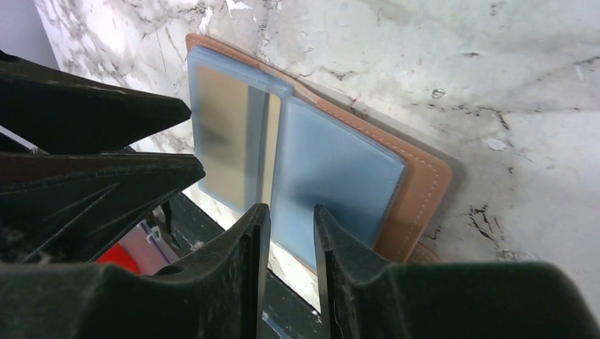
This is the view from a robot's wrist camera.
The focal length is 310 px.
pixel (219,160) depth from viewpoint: 7.5 inches.
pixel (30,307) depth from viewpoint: 1.2 inches.
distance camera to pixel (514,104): 3.4 inches.
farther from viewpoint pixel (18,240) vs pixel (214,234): Pixel (214,234).
